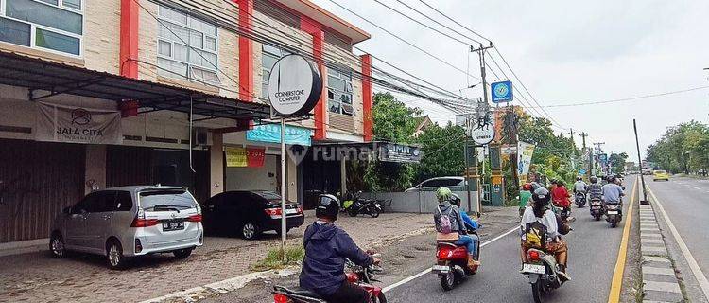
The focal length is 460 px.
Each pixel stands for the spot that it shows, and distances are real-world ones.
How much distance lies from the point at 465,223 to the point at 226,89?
11226mm

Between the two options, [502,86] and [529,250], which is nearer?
[529,250]

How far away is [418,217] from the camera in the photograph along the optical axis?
1930 cm

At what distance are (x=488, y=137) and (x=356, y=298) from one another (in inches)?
657

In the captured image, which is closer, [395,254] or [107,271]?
[107,271]

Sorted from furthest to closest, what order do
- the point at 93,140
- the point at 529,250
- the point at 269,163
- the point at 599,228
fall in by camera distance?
the point at 269,163
the point at 599,228
the point at 93,140
the point at 529,250

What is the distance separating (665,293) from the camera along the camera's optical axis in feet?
20.2

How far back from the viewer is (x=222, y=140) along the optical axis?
53.5 ft

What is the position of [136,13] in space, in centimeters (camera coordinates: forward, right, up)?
(1327, -622, 393)

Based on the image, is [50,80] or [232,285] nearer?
[232,285]

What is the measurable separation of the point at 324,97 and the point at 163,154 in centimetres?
775

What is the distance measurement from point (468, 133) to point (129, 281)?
17.9 metres

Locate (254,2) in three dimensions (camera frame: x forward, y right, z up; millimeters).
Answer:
(17250, -3704, 5529)

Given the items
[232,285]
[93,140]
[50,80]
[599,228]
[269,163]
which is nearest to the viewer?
[232,285]

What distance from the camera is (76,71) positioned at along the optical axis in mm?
8359

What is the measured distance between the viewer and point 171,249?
357 inches

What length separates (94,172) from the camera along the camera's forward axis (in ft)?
42.4

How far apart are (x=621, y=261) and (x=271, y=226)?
8.26 meters

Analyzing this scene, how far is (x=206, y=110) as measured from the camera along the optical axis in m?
13.0

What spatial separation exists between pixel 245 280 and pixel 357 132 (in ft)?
49.6

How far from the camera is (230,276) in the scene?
27.1ft

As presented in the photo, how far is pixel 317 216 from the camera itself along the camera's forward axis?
399cm

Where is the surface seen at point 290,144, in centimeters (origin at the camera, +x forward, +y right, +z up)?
(1845, -254, 28)
